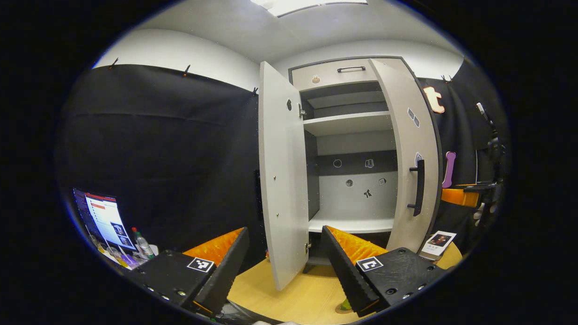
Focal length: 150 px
[INFO] the shelves @ (349, 124) ↔ the cabinet @ (352, 147) distance (centimetres): 20.9
[INFO] farther one between the cabinet @ (352, 147) and the shelves @ (349, 124): cabinet
[INFO] closer to viewer the spot at pixel (309, 168) vs the spot at pixel (195, 103): spot at pixel (309, 168)
[INFO] the spot at pixel (368, 148) ↔ the spot at pixel (250, 124) distance (centimetres): 93.4
[INFO] camera range to the spot at pixel (368, 148) (centimetres): 70.2
